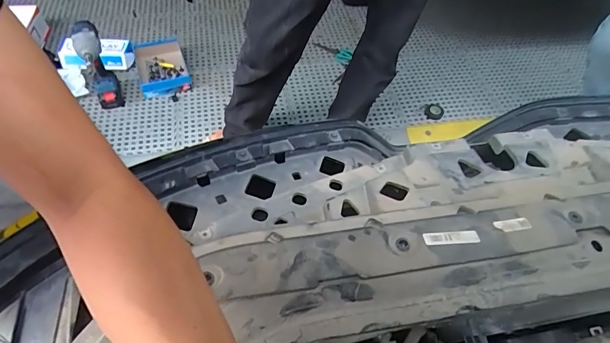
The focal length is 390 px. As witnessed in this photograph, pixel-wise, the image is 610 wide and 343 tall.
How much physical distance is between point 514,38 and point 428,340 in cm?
139.5

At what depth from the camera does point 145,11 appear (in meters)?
1.702

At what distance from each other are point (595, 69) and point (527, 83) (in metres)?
0.421

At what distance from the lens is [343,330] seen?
371 mm

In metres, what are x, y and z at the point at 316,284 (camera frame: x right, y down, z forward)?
(0.012, 0.112, 0.386)

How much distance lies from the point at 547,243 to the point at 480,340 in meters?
0.180

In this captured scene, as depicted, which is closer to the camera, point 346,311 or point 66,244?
point 66,244

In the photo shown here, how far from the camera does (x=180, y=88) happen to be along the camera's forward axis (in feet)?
4.601

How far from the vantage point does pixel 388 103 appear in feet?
4.619

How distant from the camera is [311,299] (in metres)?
0.380

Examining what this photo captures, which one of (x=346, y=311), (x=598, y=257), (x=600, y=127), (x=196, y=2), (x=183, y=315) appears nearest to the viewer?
(x=183, y=315)

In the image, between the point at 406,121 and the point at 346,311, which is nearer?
the point at 346,311

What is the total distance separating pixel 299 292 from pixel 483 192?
0.282 meters

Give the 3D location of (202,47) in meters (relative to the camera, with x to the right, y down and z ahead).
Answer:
(-0.412, -0.499, 1.569)

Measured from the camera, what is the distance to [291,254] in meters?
0.408

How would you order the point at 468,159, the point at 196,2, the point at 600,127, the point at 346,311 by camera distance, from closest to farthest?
the point at 346,311
the point at 468,159
the point at 600,127
the point at 196,2

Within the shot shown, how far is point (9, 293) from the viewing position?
44.9cm

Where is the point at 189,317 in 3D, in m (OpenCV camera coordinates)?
(-0.076, 0.096, 0.258)

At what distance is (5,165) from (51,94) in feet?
0.175

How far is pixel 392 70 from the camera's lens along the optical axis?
0.957m

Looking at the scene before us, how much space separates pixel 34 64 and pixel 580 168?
0.666 m

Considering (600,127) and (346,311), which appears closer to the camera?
(346,311)

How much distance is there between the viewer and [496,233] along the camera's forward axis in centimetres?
42.8
